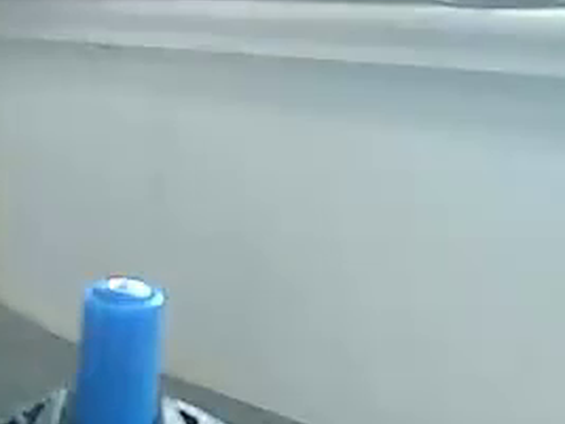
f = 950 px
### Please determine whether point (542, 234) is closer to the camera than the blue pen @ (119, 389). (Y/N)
N

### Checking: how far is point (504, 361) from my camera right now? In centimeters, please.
approximately 55.0 cm

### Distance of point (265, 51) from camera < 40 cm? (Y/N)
N

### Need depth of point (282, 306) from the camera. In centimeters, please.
approximately 62.8 cm

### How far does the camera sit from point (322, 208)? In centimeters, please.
approximately 59.7 cm

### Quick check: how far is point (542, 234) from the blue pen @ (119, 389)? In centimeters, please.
approximately 43.2 cm

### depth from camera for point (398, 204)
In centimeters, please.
approximately 56.7 cm

